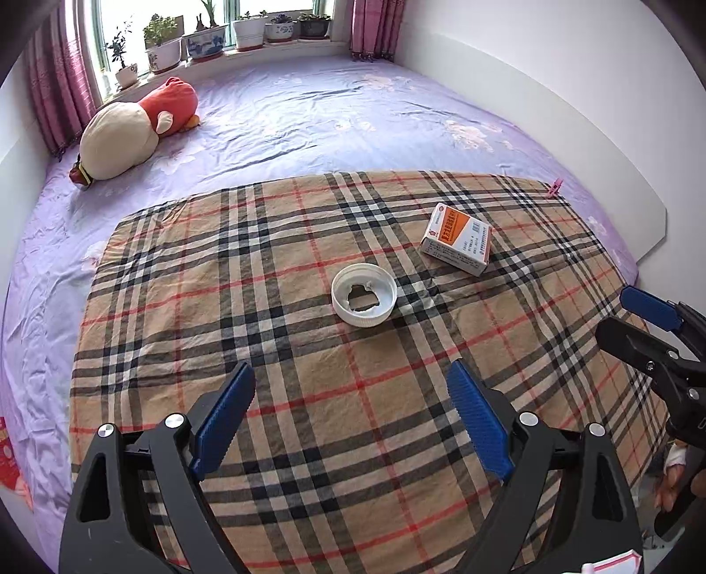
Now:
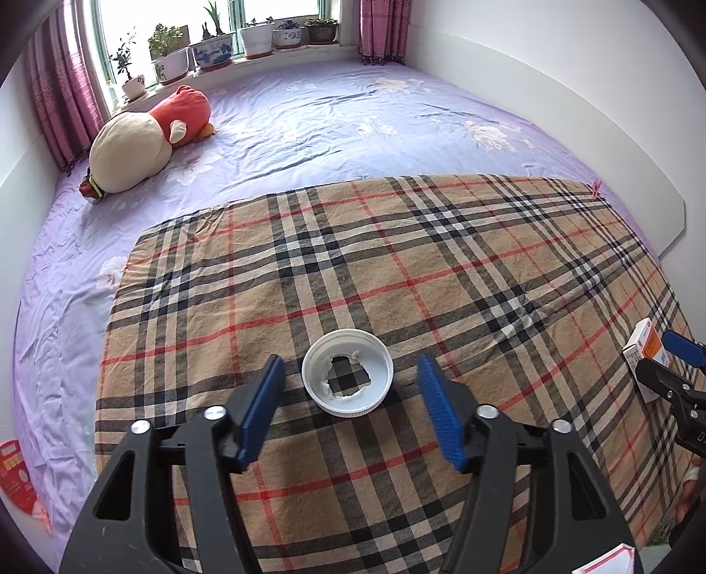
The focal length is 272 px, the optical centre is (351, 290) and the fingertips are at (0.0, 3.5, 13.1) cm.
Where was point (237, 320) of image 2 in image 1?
[182, 290]
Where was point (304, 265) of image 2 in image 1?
[238, 248]
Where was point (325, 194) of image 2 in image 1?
[268, 189]
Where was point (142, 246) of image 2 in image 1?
[120, 231]
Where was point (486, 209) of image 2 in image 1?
[415, 202]
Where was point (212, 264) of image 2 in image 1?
[170, 246]
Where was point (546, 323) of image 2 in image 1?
[451, 307]
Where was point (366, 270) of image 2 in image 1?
[285, 253]
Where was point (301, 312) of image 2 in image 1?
[229, 284]
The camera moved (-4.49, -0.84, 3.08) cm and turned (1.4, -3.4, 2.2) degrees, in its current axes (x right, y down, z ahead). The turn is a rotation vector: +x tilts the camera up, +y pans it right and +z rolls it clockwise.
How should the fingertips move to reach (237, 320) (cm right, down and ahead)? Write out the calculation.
In image 1: (182, 290)
Lens distortion: too large to triangulate
Depth by eye ≈ 13.9 cm
Right of the camera ≈ -6.3 cm
Down from the camera ≈ 1.7 cm
From the fingertips = (right, down, depth) − fingertips = (-6.3, 1.7, 13.9) − (0.0, 3.5, 13.1) = (-6.3, -1.8, 0.8) cm
Would closing now pinch that exact spot? no
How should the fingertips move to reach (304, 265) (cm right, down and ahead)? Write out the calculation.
In image 1: (238, 248)
Lens distortion: too large to triangulate
Depth by eye ≈ 16.2 cm
Right of the camera = (x − centre x) × depth ÷ focal length = (304 − 351) × 16.2 ÷ 272 = -2.8 cm
Down from the camera = (y − centre y) × depth ÷ focal length = (265 − 290) × 16.2 ÷ 272 = -1.5 cm
From the fingertips = (right, down, depth) − fingertips = (-2.8, -1.5, 16.2) − (0.0, 3.5, 13.1) = (-2.8, -5.0, 3.1) cm
Would closing now pinch that exact spot? no
